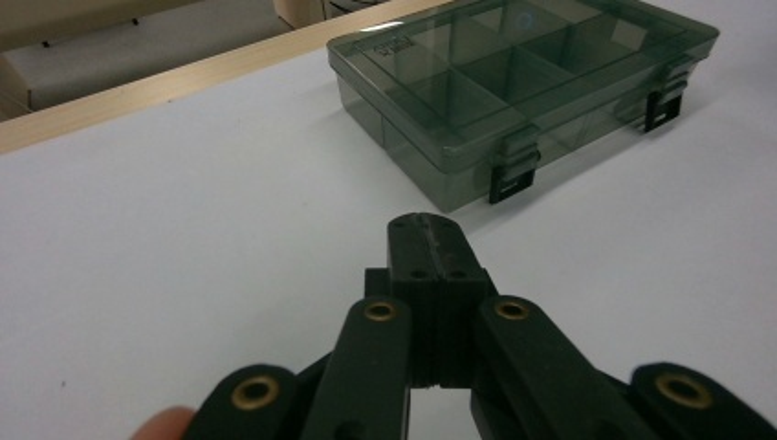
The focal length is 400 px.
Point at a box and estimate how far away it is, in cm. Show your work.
Location: (523, 83)
Edge pixels: (369, 133), (716, 29)
Apparent size = sqrt((716 - 369)**2 + (133 - 29)**2) = 362 px
True size ~ 21.8 cm
Depth = focal length * true size / apparent size = 400 * 21.8 / 362 = 24.1 cm
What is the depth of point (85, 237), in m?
0.217
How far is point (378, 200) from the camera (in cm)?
22.6
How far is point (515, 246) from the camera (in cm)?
20.0
